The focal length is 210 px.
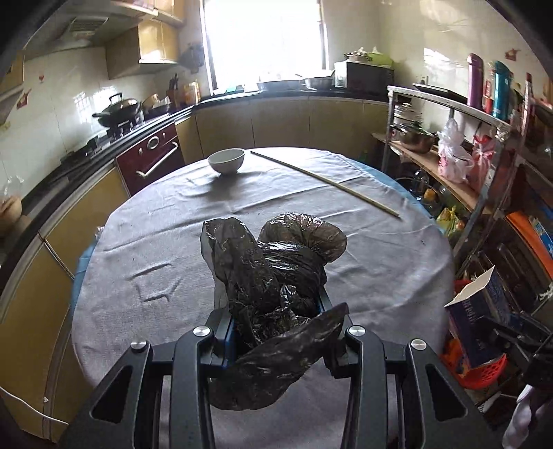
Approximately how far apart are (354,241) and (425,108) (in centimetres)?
148.6

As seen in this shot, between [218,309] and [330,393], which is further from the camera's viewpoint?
[330,393]

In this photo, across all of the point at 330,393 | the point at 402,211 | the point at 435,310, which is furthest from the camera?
the point at 402,211

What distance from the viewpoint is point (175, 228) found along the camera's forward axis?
436 millimetres

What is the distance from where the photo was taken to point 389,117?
2.767 ft

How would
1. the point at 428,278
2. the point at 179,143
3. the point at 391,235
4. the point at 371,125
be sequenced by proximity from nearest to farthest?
the point at 428,278, the point at 391,235, the point at 179,143, the point at 371,125

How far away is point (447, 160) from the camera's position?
0.534 m

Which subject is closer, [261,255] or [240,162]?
[261,255]

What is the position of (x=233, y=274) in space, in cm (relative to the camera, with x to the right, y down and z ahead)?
(-2.0, 1.8, 9.9)

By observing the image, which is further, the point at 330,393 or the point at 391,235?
the point at 391,235

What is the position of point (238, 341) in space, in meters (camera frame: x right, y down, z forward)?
(-0.019, 0.053, 0.097)

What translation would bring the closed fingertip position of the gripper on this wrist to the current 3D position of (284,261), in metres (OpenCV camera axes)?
(0.004, -0.022, -0.023)

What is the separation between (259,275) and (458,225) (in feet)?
2.780

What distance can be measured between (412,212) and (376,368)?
17.31 inches

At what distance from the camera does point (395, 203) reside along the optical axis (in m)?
0.436

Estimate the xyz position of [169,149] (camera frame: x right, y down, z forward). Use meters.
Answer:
(-0.597, -0.492, 1.006)

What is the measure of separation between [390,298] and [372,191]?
0.309 metres

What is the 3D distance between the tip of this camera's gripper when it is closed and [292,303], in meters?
0.033

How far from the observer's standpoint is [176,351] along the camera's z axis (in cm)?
6.5

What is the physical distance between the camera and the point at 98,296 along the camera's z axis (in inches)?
11.80

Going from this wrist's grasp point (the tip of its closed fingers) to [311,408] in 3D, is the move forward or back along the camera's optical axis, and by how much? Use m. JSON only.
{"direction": "forward", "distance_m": 0.047}

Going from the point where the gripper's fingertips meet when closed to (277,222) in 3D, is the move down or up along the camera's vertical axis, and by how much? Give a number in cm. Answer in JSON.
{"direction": "up", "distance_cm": 4.4}

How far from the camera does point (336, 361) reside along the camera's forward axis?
0.226 feet

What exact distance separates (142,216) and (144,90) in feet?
5.894

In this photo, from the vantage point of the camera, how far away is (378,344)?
0.069 metres

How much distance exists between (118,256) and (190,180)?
33.7 cm

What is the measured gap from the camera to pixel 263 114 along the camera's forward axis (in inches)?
53.95
